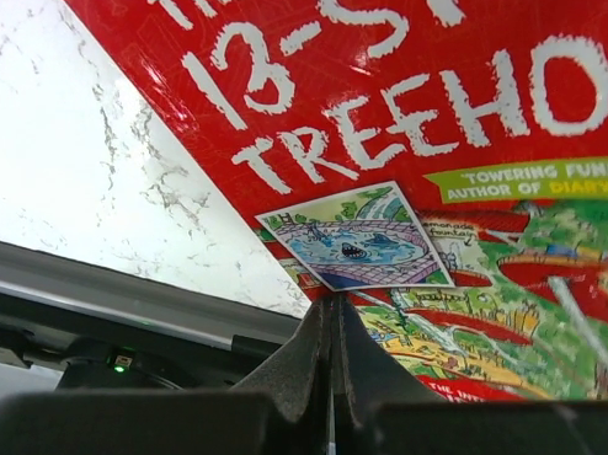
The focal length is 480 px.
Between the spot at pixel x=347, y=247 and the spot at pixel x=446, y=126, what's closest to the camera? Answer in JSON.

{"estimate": "spot at pixel x=446, y=126"}

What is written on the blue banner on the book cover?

The banner is green rather than blue, and its visible words include "Towering fun" and "Author of Diary".

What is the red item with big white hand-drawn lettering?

A treehouse book

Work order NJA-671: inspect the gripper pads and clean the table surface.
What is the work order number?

NJA-671

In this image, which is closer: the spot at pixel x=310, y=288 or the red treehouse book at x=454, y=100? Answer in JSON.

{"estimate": "red treehouse book at x=454, y=100"}

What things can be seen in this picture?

A book with an illustrated cover, a white marbled surface, a grey metallic rail, dark gripper fingers and a small green light are in view.

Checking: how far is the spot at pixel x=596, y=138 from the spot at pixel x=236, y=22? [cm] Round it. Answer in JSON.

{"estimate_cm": 6}

